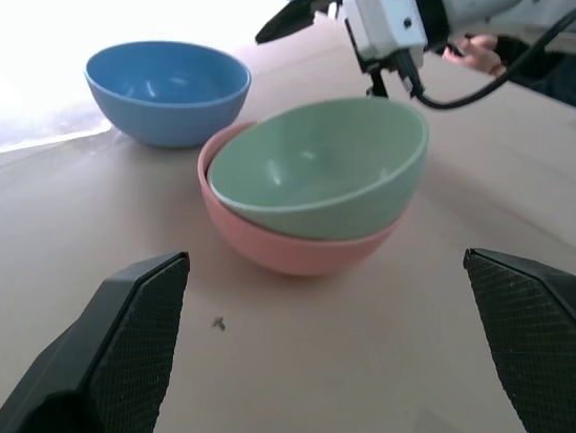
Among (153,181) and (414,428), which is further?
(153,181)

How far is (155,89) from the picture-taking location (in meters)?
0.376

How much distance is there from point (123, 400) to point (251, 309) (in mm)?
162

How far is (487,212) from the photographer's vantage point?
0.343 m

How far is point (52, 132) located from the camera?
1.119 ft

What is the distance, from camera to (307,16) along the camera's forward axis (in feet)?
1.018

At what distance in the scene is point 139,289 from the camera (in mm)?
74

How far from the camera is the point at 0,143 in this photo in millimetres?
322

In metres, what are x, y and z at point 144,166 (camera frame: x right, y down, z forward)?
(-0.112, -0.039, 0.323)

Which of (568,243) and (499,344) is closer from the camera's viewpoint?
(499,344)

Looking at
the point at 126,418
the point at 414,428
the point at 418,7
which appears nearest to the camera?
the point at 126,418

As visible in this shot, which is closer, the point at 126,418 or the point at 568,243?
the point at 126,418

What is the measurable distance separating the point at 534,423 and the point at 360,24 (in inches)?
9.05

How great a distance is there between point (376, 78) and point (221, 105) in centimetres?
11.7

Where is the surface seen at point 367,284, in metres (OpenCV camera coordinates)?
(0.049, 0.042, 0.252)

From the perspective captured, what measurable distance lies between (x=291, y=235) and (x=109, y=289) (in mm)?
143

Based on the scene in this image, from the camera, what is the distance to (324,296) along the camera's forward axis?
239 mm

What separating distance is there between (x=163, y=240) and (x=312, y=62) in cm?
37.4

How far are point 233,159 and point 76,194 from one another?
114mm

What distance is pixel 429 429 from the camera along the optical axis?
18.8 cm

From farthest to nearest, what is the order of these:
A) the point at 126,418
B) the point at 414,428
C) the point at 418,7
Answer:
1. the point at 418,7
2. the point at 414,428
3. the point at 126,418

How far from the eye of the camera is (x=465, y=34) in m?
0.285

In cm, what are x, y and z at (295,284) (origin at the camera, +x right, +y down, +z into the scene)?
(0.4, 4.0, 24.4)
